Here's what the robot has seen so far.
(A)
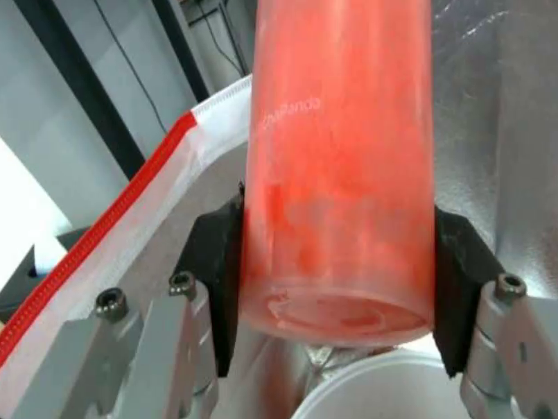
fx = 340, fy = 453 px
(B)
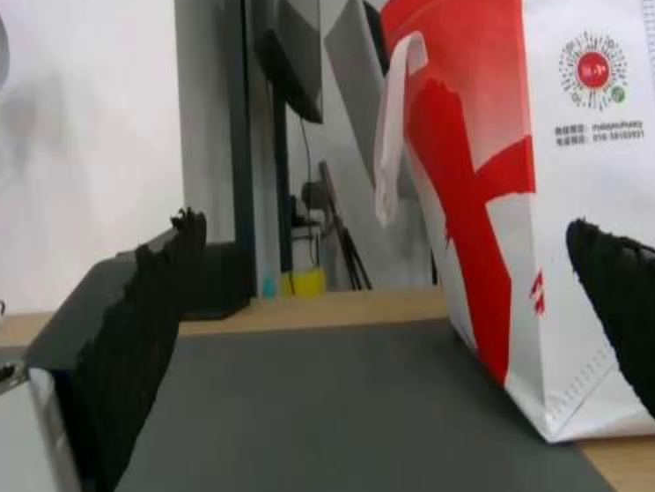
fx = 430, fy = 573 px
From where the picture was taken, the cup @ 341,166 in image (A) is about 8.8 cm away.
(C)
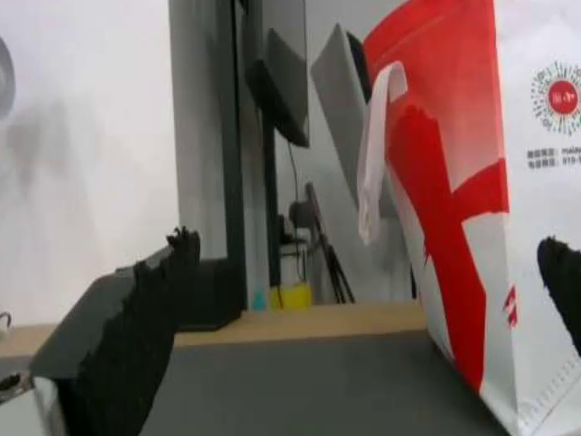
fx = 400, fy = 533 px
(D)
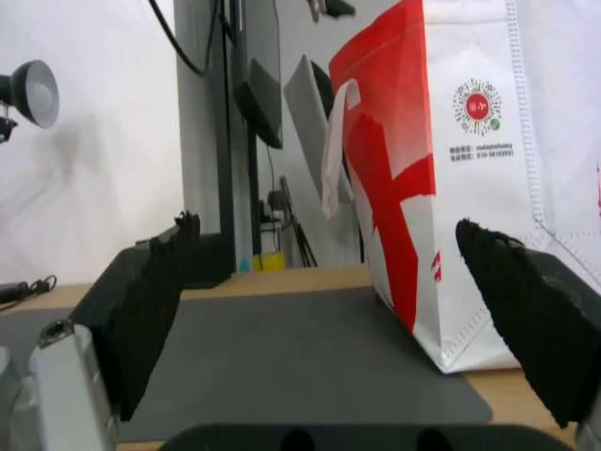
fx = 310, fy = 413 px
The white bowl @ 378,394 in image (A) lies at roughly 28.0 cm from the camera.
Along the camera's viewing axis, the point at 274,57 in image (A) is 10.4 cm out.
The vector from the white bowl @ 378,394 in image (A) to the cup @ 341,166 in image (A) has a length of 24.0 cm.
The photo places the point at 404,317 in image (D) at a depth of 32.7 cm.
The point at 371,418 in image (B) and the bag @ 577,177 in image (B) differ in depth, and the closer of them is the bag @ 577,177 in image (B).
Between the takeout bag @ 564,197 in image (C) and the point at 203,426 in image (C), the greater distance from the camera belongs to the point at 203,426 in image (C).
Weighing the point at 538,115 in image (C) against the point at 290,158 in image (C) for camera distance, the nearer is the point at 538,115 in image (C).
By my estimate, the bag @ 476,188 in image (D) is 28.1 cm from the camera.
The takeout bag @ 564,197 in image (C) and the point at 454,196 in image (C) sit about 7.6 cm from each other.
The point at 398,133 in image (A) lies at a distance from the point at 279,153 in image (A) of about 3.3 cm.
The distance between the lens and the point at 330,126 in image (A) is 9.1 cm.
